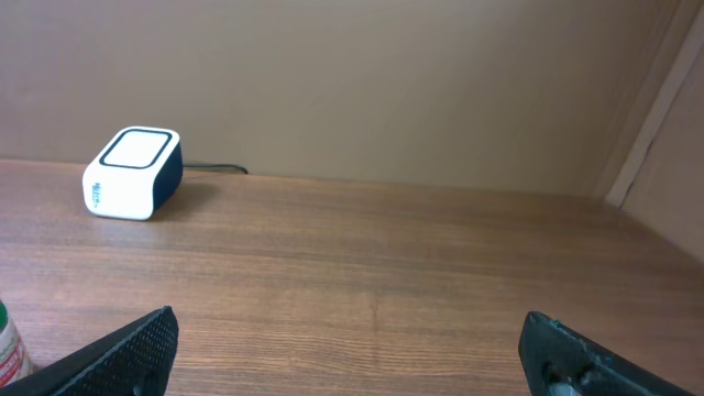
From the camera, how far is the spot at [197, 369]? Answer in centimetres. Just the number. 28
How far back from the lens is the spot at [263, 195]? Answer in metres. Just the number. 0.56
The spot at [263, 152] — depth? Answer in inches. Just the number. 24
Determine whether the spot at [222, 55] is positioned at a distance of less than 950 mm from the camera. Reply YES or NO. YES
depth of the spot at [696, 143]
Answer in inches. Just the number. 21
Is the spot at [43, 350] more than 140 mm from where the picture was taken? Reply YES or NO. YES
